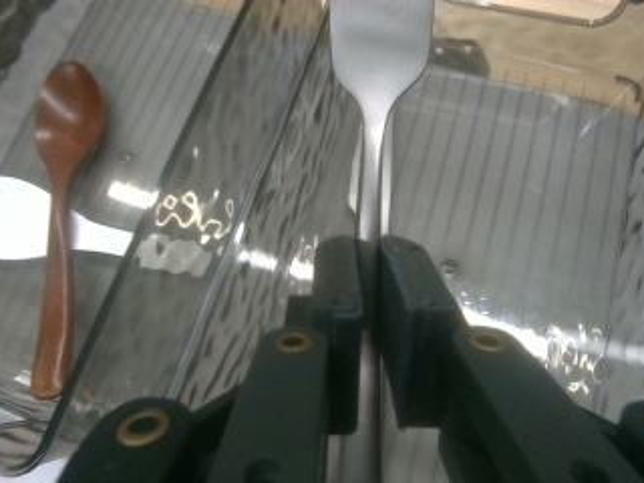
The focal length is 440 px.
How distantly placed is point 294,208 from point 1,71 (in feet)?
0.650

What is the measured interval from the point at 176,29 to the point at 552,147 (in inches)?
8.99

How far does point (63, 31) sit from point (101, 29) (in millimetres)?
24

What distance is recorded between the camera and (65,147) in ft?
0.765

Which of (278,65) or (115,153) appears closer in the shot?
(278,65)

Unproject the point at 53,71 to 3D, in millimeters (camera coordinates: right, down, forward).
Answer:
(-149, -94, 243)

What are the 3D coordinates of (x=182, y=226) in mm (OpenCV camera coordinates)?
(-56, -6, 175)

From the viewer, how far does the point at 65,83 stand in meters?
0.239

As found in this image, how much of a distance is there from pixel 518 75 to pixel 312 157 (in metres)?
0.120

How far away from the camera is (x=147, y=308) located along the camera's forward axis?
0.548ft

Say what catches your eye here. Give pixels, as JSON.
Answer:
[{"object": "metal fork", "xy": [375, 61]}]

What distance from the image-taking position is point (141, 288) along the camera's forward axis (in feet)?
0.522

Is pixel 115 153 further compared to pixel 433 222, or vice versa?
pixel 115 153

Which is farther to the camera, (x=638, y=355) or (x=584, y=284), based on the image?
(x=584, y=284)

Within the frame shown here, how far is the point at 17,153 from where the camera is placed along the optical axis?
254mm

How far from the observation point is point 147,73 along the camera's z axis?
261 millimetres

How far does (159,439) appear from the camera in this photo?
0.054 m

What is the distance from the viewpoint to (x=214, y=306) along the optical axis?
21.8 centimetres
